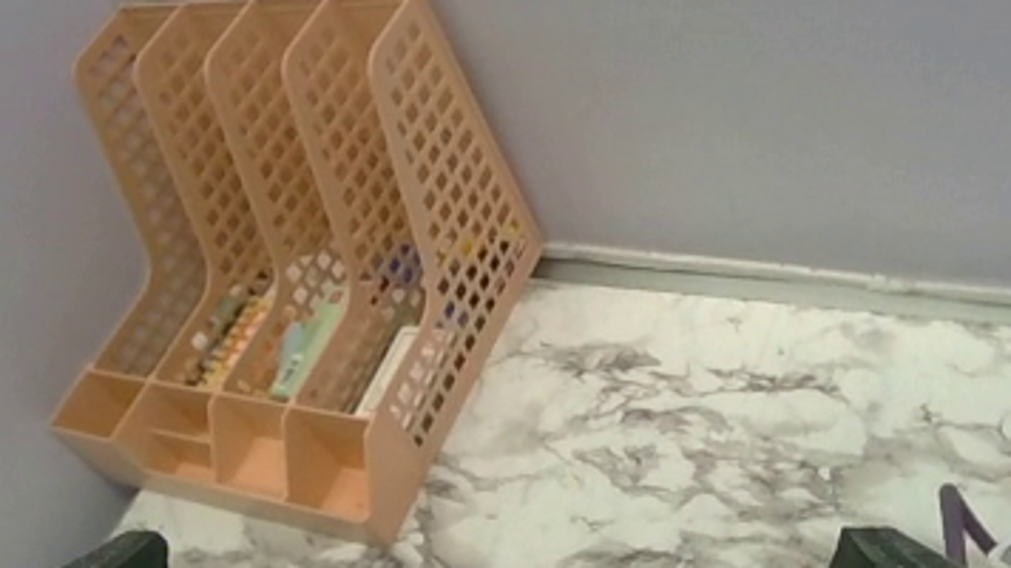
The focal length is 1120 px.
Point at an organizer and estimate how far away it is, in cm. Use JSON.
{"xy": [271, 154], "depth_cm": 92.2}
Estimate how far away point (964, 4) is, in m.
0.64
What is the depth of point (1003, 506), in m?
0.72
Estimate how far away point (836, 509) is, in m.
0.76
